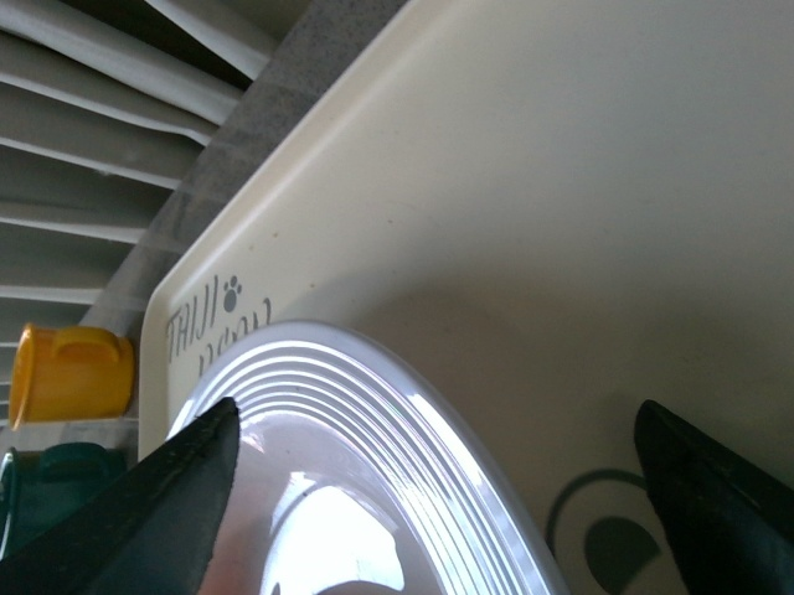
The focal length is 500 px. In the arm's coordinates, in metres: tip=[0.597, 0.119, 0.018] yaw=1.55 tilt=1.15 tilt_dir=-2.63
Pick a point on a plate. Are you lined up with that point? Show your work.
Plate: pixel (345, 527)
Going straight down, the gripper lands at: (436, 413)
Offset right in the image ≈ -0.072 m
Offset up in the image ≈ -0.024 m
Image right, in the arm's axes = (cos(yaw), sin(yaw)) = (cos(1.55), sin(1.55)) = (0.021, 1.000)
Image up, in the arm's axes = (-sin(yaw), cos(yaw)) = (-1.000, 0.021)
Move = offset right · image right + offset up · image up = -0.072 · (0.021, 1.000) + (-0.024) · (-1.000, 0.021) = (0.022, -0.073) m
Target = tip + move = (0.597, 0.119) + (0.022, -0.073) = (0.619, 0.046) m
Distance to move = √(0.022² + (-0.073)²) = 0.076 m
Lined up (within 0.02 m)? 0.076 ≥ 0.02, so no
